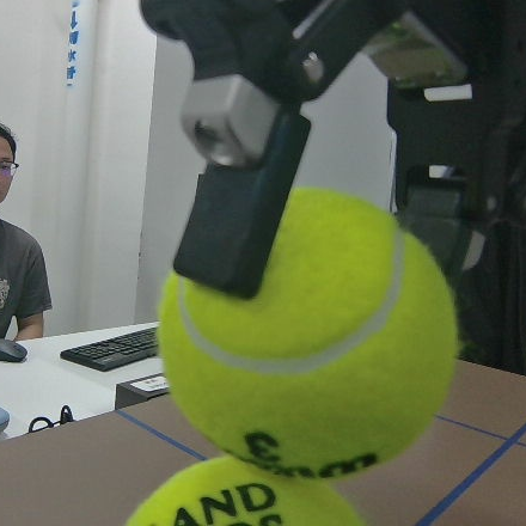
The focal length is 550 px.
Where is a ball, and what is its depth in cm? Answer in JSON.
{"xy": [312, 379], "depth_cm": 10.5}
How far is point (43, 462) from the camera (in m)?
0.614
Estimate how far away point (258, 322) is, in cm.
10.8
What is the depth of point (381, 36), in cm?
13.0
